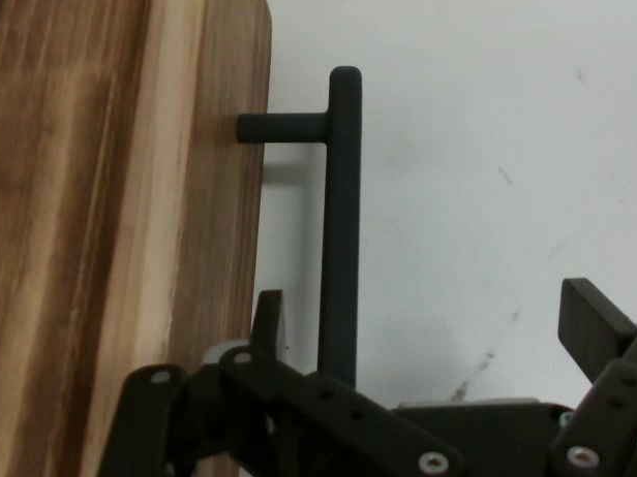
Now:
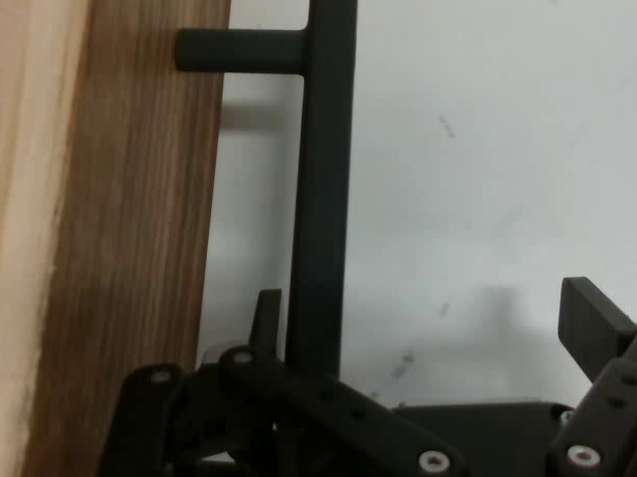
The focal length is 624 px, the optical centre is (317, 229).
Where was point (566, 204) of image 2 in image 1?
[605, 232]
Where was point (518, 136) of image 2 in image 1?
[564, 182]
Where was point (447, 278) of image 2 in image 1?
[516, 290]
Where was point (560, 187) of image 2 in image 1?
[600, 219]
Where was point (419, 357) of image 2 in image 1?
[499, 350]
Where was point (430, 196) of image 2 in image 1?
[499, 228]
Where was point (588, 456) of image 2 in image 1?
on the gripper
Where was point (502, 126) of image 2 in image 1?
[551, 174]
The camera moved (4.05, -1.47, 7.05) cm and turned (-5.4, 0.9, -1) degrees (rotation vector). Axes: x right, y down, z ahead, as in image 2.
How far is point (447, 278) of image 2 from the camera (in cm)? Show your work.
In image 1: (516, 290)
Lens distortion: small
With the camera's turn undone = (516, 290) rotated by (5.4, -0.9, 1) degrees = (504, 234)
Shift in x = 504 - 447 = 57 px
Pixels from centre = 504 - 317 = 187 px
Depth = (focal length * move right - pixels from centre * move ahead) / shift = (624 * 4.05 - 187 * 7.05) / 57 = (2527.2 - 1318.35) / 57 = 1208.85 / 57 = 21.2 cm
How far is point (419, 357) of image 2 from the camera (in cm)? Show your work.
In image 1: (499, 350)
Lens distortion: small
With the camera's turn undone = (499, 350) rotated by (5.4, -0.9, 1) degrees = (484, 293)
Shift in x = 484 - 419 = 65 px
Pixels from centre = 484 - 317 = 167 px
Depth = (focal length * move right - pixels from centre * move ahead) / shift = (624 * 4.05 - 167 * 7.05) / 65 = (2527.2 - 1177.35) / 65 = 1349.85 / 65 = 20.8 cm
